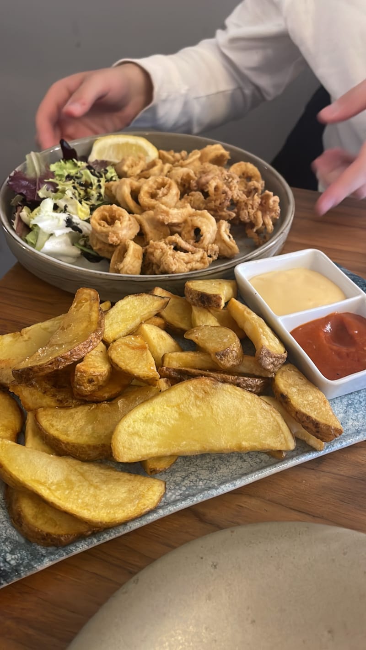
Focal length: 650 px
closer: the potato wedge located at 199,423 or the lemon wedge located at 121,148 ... the potato wedge
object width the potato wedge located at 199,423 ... 1.5 in
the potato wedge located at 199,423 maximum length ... 3.4 in
